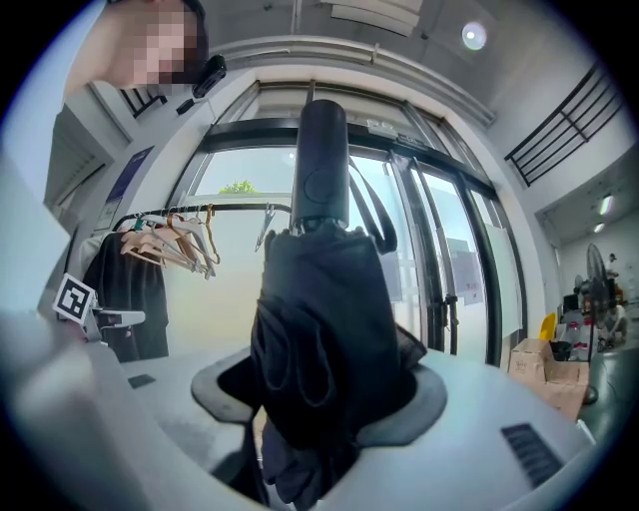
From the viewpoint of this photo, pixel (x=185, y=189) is eight hundred fifty millimetres away.
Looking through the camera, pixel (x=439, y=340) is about six hundred seventy-four millimetres away.
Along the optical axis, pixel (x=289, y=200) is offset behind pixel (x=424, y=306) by one hundred ninety-nine millimetres.
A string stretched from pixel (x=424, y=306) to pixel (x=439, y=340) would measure two hundred forty millimetres.
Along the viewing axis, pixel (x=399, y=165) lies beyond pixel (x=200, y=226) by six hundred four millimetres.
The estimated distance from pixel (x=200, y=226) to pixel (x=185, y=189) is eight hundred twenty-three millimetres.
